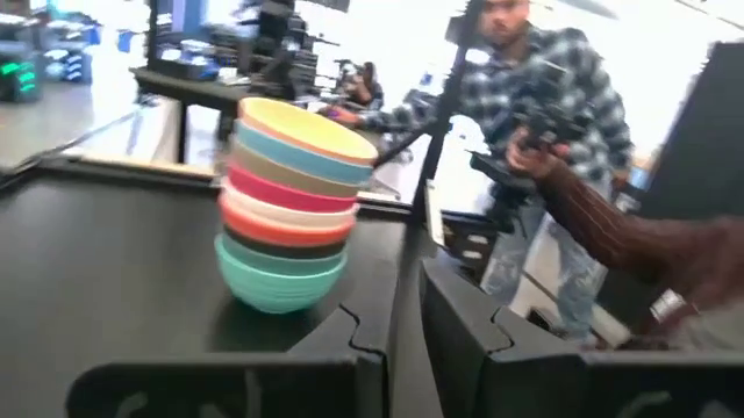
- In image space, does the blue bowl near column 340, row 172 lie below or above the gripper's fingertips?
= above
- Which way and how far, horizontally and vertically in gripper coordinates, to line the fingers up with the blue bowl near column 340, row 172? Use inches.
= 1.8 left; 1.3 down
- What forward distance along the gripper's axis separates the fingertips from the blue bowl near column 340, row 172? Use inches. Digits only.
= 10.3
